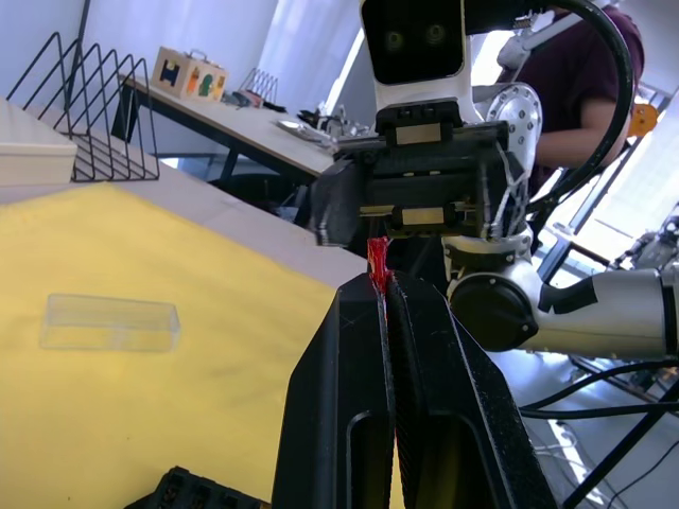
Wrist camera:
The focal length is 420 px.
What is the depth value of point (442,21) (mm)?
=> Around 176 mm.
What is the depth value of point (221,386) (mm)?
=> Around 318 mm.
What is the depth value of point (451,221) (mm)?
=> Around 187 mm.
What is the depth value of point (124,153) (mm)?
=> Around 691 mm.
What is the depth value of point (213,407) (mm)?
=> Around 297 mm.
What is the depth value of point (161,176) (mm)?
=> Around 688 mm.
